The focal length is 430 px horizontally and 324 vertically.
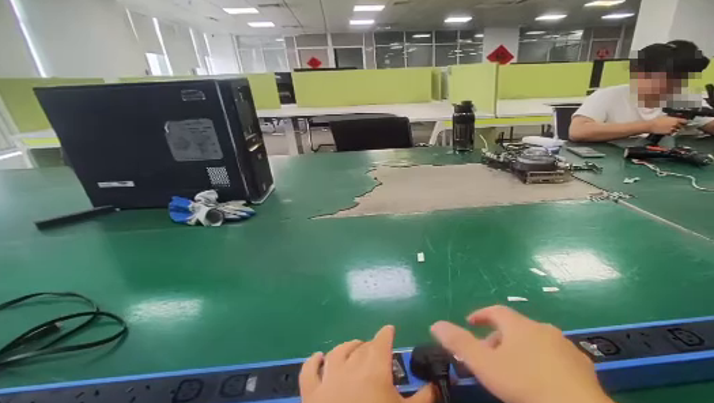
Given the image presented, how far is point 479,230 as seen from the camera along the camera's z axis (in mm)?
780

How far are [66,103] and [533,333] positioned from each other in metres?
1.16

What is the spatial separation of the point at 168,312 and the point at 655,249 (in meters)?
0.76

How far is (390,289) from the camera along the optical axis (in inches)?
23.46

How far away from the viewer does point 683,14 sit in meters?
7.29

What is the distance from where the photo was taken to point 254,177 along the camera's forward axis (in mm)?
1060

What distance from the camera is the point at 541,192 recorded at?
1.00 metres

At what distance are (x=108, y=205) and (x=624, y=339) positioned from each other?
3.925 feet

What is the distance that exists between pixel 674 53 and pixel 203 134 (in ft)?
6.03

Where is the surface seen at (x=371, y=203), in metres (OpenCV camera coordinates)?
(0.037, 0.007, 0.997)

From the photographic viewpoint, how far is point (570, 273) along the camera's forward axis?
598mm

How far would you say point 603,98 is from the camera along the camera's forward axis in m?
1.81

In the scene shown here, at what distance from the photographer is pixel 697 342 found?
0.38 meters

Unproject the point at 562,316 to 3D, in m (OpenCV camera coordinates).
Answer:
(0.261, 0.192, 0.509)

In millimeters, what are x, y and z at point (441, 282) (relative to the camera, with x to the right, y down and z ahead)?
(125, 157, 607)

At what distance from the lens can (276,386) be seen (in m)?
0.37
